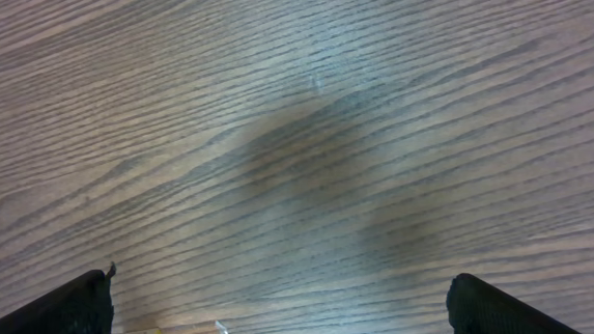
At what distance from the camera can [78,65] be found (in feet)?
0.723

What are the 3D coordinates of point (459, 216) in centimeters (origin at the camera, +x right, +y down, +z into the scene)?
(10.4, 3.2, 21.8)

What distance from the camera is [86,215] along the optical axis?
23.8 cm

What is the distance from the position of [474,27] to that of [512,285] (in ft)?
0.545

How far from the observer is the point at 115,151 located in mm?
228

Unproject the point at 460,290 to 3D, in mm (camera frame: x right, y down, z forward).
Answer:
(44, 33, 91)

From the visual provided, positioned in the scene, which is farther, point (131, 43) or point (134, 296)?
point (134, 296)

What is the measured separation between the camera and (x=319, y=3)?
0.203m

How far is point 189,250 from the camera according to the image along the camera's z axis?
23.6 centimetres

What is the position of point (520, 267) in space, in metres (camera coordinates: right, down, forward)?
(0.146, 0.065, 0.221)

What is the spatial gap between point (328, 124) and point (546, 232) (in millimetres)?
155

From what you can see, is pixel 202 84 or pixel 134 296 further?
pixel 134 296

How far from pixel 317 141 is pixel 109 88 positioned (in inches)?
5.66

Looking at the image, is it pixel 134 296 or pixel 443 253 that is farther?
pixel 134 296

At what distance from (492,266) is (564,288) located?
48mm

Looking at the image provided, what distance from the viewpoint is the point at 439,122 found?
0.209 m

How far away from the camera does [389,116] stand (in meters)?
0.211

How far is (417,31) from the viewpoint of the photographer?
0.202 m

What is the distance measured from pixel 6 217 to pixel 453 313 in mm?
300

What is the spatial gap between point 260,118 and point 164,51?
0.076m

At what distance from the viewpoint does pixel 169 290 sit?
242 mm
